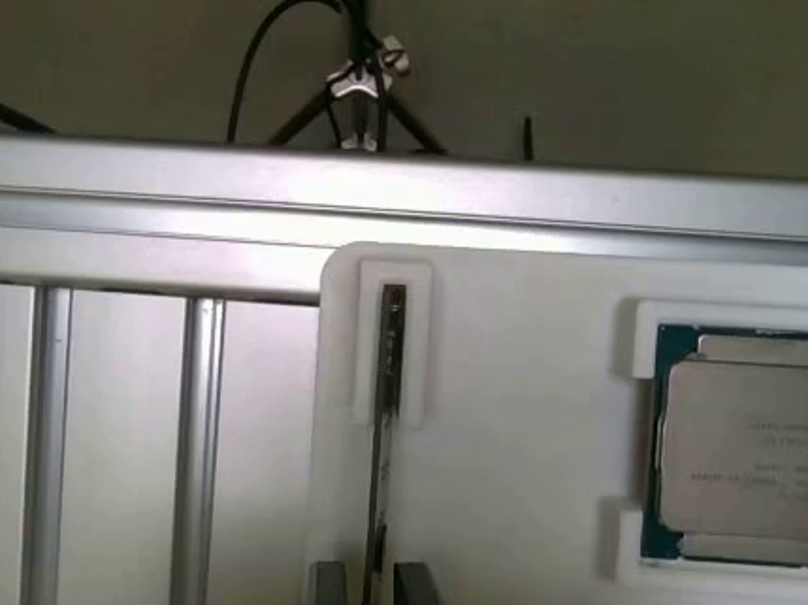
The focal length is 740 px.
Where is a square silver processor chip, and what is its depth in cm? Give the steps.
Position in the image: (759, 449)
Edges: (755, 536), (767, 366)
Apparent size = √((767 − 755)² + (536 − 366)²) = 170 px
Real size ≈ 3.7 cm
Depth = focal length × real size ÷ apparent size = 740 × 3.7 ÷ 170 = 16.1 cm
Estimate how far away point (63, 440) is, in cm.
19.2
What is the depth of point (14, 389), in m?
0.191
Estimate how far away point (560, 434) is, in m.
0.175
